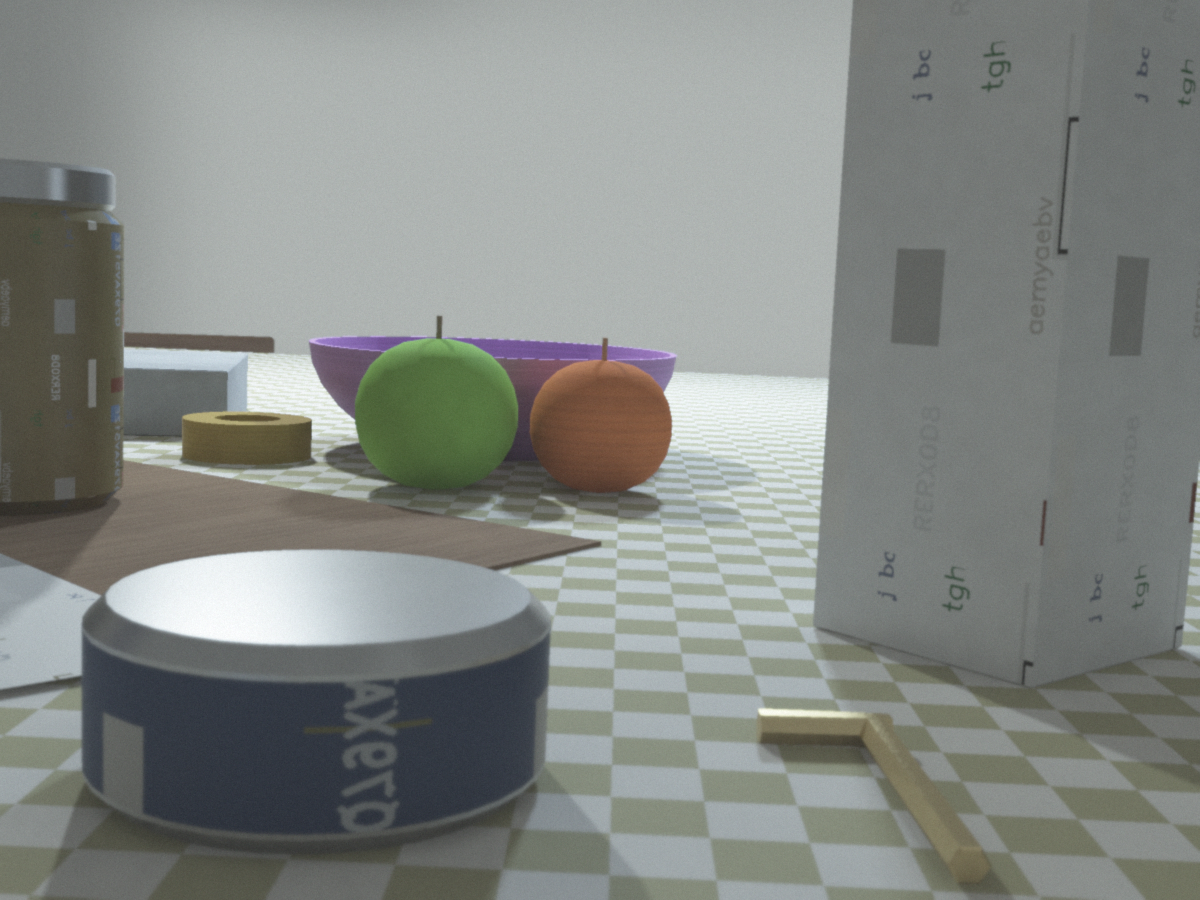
What's the distance to the spot at pixel column 496, row 761 from the camera position? Tell me briefly.
About 24.0 centimetres.

Which object has the greater depth, the can @ column 313, row 698 or the spot at pixel column 935, row 341? Answer in a sentence.
The spot at pixel column 935, row 341 is further away.

I'm checking: the hex key @ column 895, row 770 further than 40 centimetres from the camera?
no

What's the spatial distance between the hex key @ column 895, row 770 and the spot at pixel column 935, row 341? Tell me briefly.
Best guess: 13.2 centimetres.

does the spot at pixel column 871, row 403 sit further than 90 centimetres away from the lens
no

What is the Euclidean distance between the spot at pixel column 365, row 815 and the can @ column 313, row 698? Answer in a sentence.
I get 2.1 centimetres.

Seen from the camera, which is farther off, the spot at pixel column 823, row 416 or the spot at pixel column 1059, row 312? Answer in a sentence.
The spot at pixel column 823, row 416 lies farther out.

Is the spot at pixel column 183, row 485 farther from the camera than the spot at pixel column 365, row 815?
yes

